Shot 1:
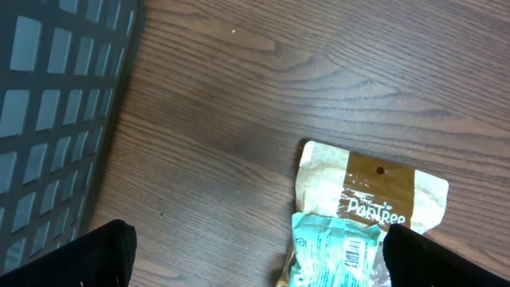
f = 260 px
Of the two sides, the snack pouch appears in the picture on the right.
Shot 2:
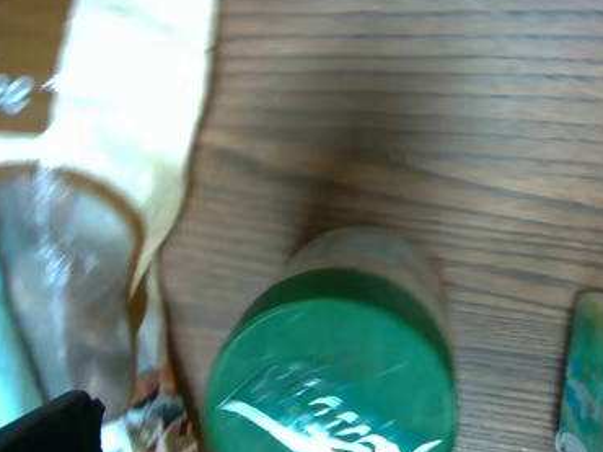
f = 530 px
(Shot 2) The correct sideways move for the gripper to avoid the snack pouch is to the right.
